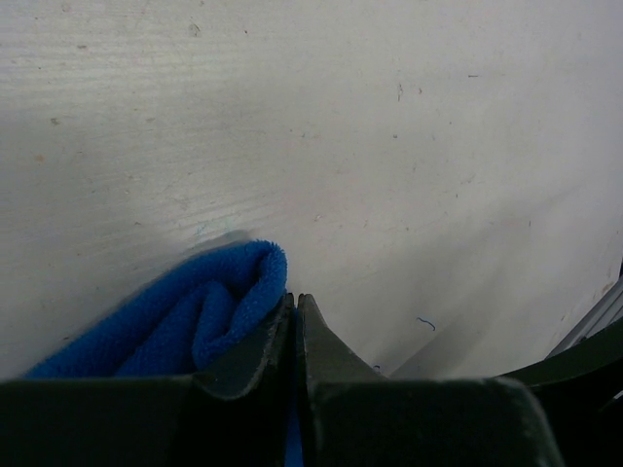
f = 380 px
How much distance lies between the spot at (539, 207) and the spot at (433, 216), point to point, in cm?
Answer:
14.6 centimeters.
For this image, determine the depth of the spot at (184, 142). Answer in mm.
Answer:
118 millimeters.
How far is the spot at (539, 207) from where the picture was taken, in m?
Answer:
0.301 meters.
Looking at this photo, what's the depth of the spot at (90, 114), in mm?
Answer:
101 millimeters.
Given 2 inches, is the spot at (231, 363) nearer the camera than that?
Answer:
No.
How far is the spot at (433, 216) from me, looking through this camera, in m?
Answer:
0.210 meters.
